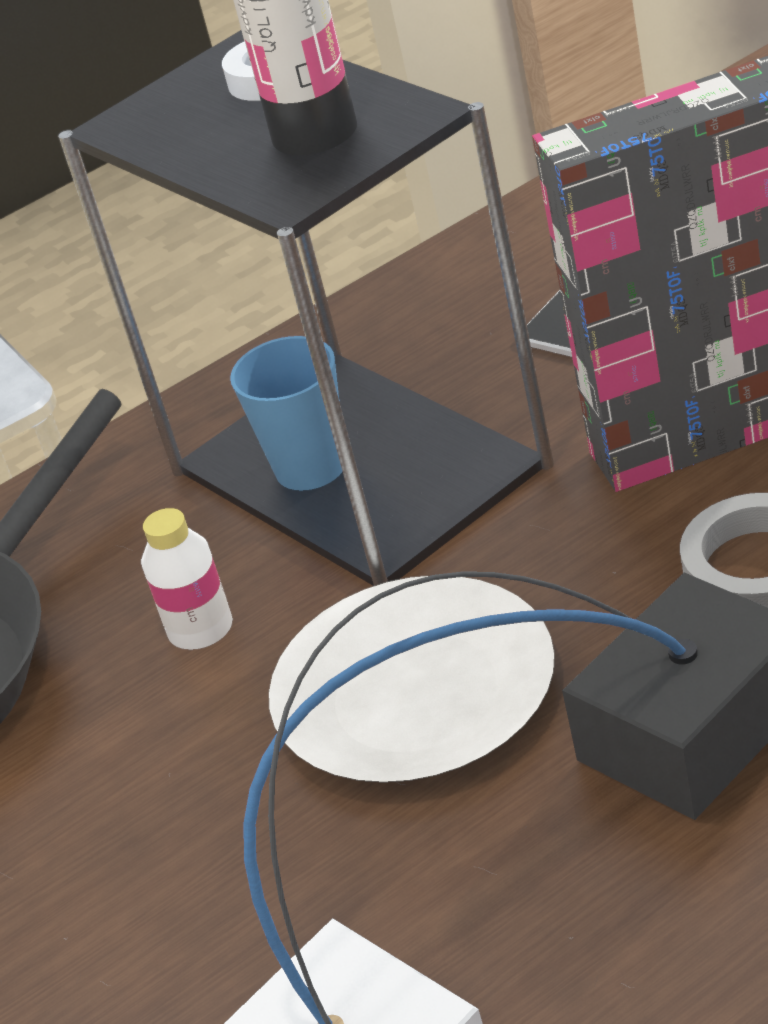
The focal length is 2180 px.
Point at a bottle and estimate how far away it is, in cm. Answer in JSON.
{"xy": [184, 582], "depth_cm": 154.6}
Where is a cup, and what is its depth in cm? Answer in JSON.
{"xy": [290, 418], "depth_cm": 163.2}
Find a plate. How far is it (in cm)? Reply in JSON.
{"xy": [418, 687], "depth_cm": 150.2}
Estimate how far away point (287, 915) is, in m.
1.191
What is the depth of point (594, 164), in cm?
145.5
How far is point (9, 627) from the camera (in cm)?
164.1
